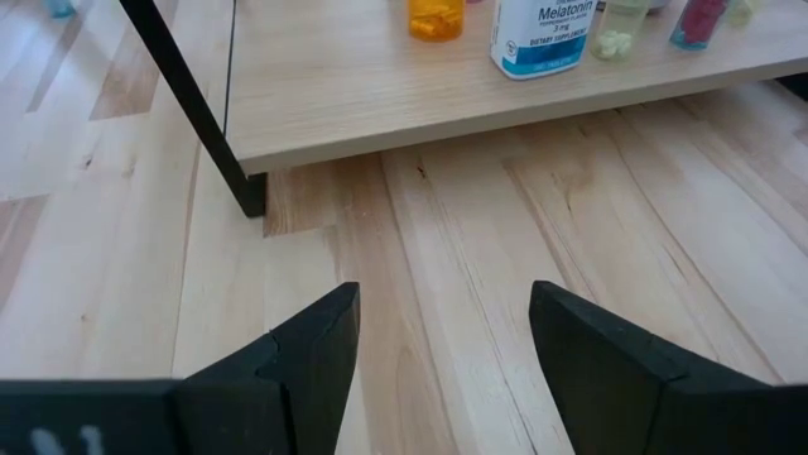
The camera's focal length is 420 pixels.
<question>In the image seen by the wrist camera, must the arm shift upward or downward to aim at the white bottle?</question>
<answer>up</answer>
<question>How far must the end effector move forward until its tips are level with the white bottle? Answer in cm. Number only.</question>
<answer>14.5</answer>
<question>Give the lateral move that would center the gripper on the white bottle. Answer in cm.</question>
<answer>right by 5.5</answer>
